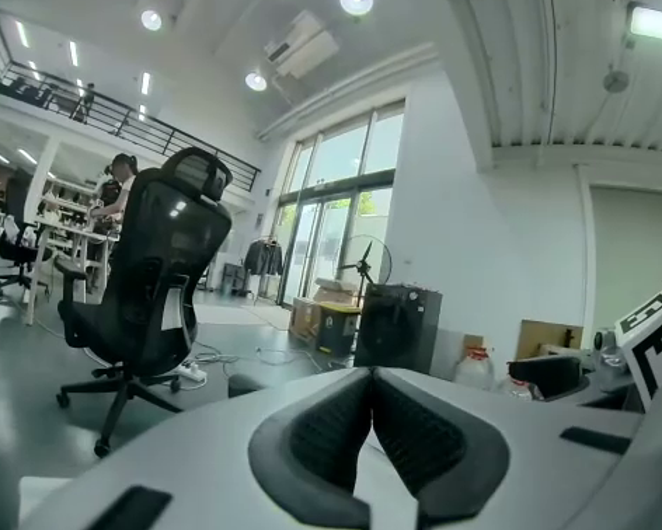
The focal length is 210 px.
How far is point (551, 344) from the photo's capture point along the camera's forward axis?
1301 millimetres

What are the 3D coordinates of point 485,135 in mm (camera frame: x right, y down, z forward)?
(1516, -1360, 1595)

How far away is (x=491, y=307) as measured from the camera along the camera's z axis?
184.5 centimetres

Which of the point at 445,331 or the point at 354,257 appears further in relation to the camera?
the point at 354,257

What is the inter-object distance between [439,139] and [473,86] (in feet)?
5.20

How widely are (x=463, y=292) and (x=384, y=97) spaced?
4.34 meters

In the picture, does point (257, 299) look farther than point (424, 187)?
Yes

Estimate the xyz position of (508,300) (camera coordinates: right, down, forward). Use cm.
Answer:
(185.0, 38.6, 173.5)

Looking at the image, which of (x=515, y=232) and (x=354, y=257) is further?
(x=354, y=257)

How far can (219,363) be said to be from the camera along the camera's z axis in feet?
5.33

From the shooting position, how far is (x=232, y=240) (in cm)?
663.0

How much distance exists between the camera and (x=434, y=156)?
263.3cm

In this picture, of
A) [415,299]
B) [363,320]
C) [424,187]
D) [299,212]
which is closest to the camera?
[415,299]

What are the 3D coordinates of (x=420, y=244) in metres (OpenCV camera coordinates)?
(1.145, -0.270, 2.569)

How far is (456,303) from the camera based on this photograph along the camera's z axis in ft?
6.97

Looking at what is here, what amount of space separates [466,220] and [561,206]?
114.3cm

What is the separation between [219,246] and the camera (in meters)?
1.01

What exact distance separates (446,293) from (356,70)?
17.504 feet

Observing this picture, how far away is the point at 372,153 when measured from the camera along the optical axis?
3.96 metres

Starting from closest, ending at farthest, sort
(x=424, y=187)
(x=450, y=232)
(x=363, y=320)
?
(x=363, y=320) < (x=450, y=232) < (x=424, y=187)

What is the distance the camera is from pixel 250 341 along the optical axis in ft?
7.81

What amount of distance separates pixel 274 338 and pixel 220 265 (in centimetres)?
442.9

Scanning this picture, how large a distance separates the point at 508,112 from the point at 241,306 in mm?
5269
